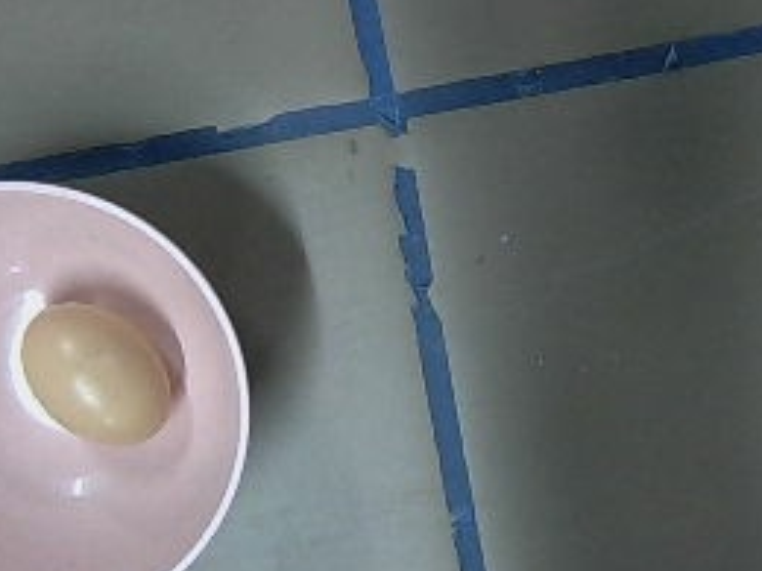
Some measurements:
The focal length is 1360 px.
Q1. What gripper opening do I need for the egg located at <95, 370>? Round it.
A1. 6 cm

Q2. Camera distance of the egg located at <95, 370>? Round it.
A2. 47 cm

